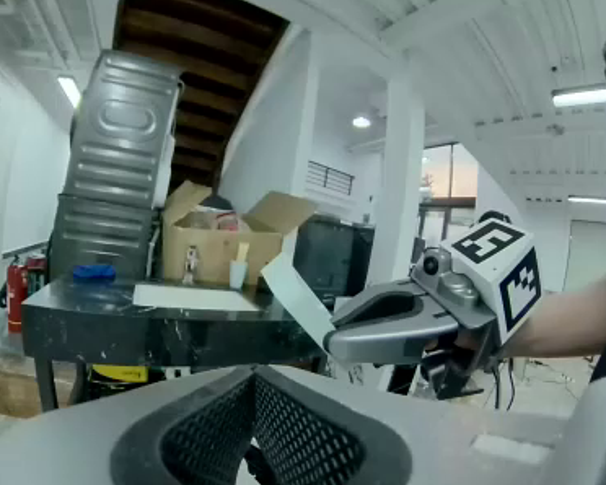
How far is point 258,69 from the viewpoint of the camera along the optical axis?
1834 mm

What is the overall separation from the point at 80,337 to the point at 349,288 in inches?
74.86

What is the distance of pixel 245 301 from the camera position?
0.898 metres

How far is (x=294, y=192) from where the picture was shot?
155.1cm

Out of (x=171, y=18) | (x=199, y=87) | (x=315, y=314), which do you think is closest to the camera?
(x=315, y=314)

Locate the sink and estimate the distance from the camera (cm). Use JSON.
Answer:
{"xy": [194, 297], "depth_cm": 81.8}

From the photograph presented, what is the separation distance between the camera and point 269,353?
0.741 meters

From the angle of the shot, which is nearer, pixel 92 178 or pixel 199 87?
pixel 92 178

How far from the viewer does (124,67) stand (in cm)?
92.2

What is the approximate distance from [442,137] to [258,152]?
211.52 inches

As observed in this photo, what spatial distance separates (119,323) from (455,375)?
66.6 cm

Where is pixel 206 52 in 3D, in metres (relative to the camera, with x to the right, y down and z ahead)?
(-0.735, -1.583, 1.617)

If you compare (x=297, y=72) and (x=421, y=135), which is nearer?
(x=297, y=72)

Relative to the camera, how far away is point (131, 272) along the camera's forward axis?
1.098 metres

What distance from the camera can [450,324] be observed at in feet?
0.580

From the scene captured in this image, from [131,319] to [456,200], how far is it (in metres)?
7.190

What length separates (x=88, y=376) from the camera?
2.343 ft

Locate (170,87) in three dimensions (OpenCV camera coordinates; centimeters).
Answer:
(-69.7, -87.0, 108.6)
